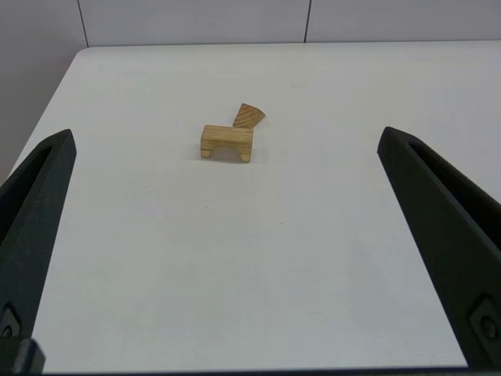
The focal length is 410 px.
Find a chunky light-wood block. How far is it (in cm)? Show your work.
Pixel: (220, 136)
Opposite edges: (200, 140), (251, 145)
Size in the image = √((251 - 200)² + (145 - 140)²) = 51 px
Actual size ≈ 6.0 cm
Distance = focal length × actual size / size in the image = 410 × 6.0 / 51 = 48.2 cm
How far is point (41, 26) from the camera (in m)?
0.713
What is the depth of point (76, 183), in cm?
46.5
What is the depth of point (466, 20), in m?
0.698
